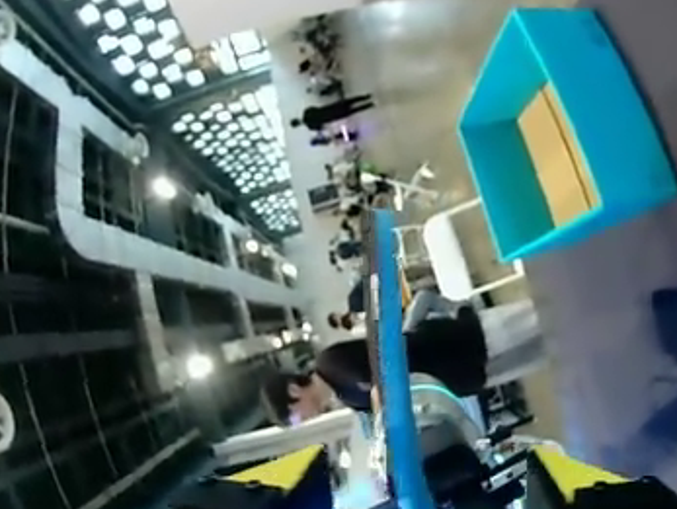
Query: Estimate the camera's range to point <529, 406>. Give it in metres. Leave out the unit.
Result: 3.19
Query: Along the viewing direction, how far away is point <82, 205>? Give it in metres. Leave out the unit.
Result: 5.14
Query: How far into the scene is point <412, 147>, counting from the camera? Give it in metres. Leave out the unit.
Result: 4.92
